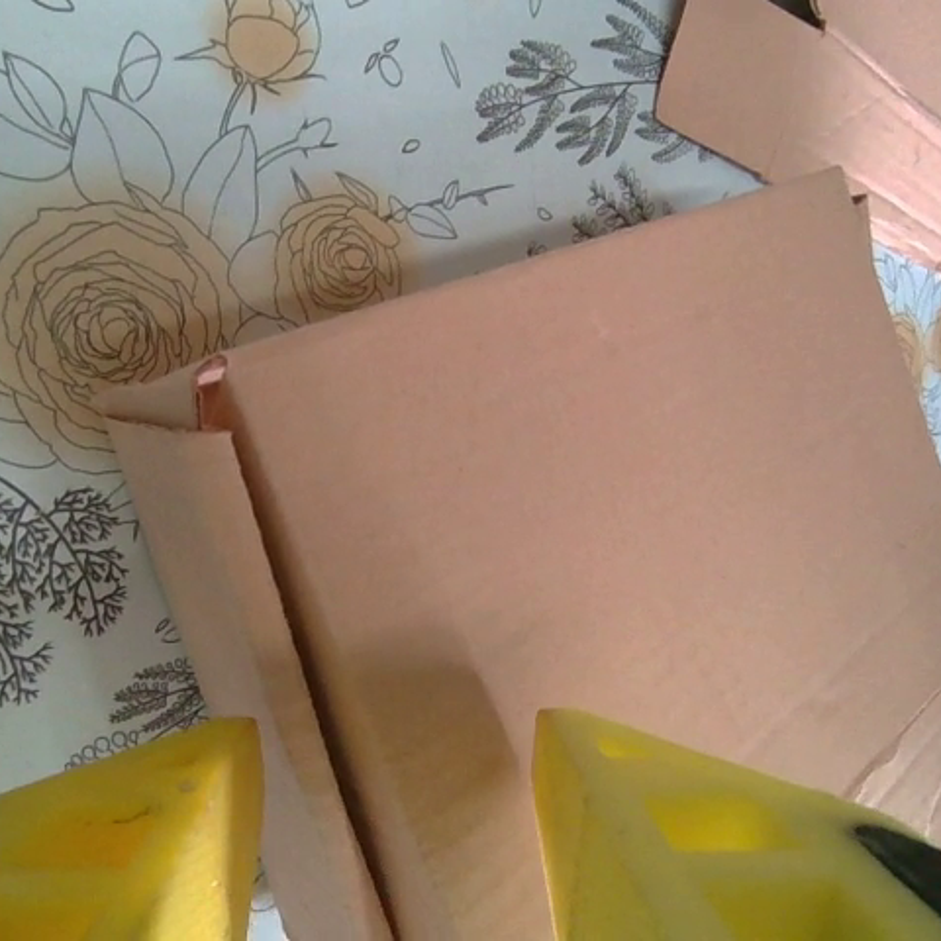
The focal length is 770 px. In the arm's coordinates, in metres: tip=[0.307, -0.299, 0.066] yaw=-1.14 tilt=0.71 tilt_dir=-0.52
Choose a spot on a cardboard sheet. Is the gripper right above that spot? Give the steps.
Cardboard sheet: pixel (869, 97)
Spot straight below the gripper: (399, 751)
Offset right in the image ~ 0.186 m
Offset up in the image ~ 0.129 m
Image right, in the arm's axes = (cos(yaw), sin(yaw)) = (cos(-1.14), sin(-1.14)) = (0.418, -0.909)
Image up, in the arm's axes = (-sin(yaw), cos(yaw)) = (0.909, 0.418)
Move = offset right * image right + offset up * image up = 0.186 * (0.418, -0.909) + 0.129 * (0.909, 0.418) = (0.195, -0.115) m
Goal = tip + move = (0.307, -0.299) + (0.195, -0.115) = (0.502, -0.414) m
Length of the move = sqrt(0.195**2 + (-0.115)**2) = 0.226 m
Lined up (within 0.02 m)? 0.226 >= 0.02, so no
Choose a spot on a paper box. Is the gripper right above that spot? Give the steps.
Paper box: pixel (620, 479)
Spot straight below the gripper: (399, 751)
Offset right in the image ~ 0.041 m
Offset up in the image ~ 0.031 m
Image right, in the arm's axes = (cos(yaw), sin(yaw)) = (cos(-1.14), sin(-1.14)) = (0.418, -0.909)
Image up, in the arm's axes = (-sin(yaw), cos(yaw)) = (0.909, 0.418)
Move = offset right * image right + offset up * image up = 0.041 * (0.418, -0.909) + 0.031 * (0.909, 0.418) = (0.045, -0.024) m
Goal = tip + move = (0.307, -0.299) + (0.045, -0.024) = (0.352, -0.323) m
Length of the move = sqrt(0.045**2 + (-0.024)**2) = 0.051 m
Lined up (within 0.02 m)? 0.051 >= 0.02, so no
